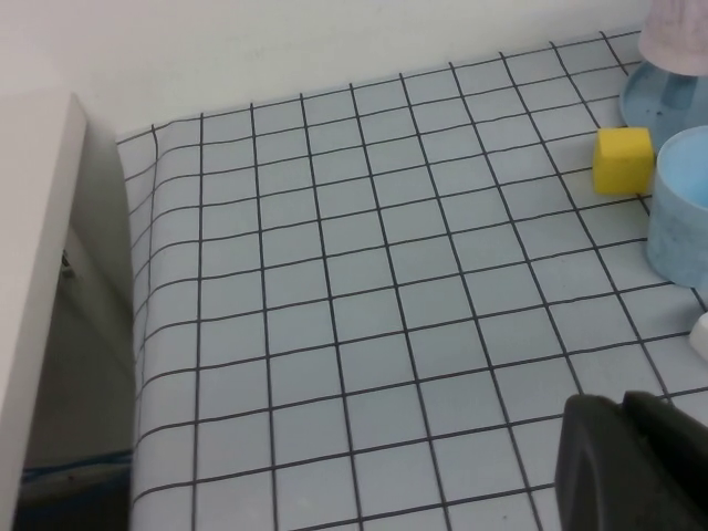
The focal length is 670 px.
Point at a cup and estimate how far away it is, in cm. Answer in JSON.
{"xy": [680, 221], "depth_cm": 44.9}
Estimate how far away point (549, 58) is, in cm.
68.9
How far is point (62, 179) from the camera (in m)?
0.594
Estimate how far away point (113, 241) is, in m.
0.810
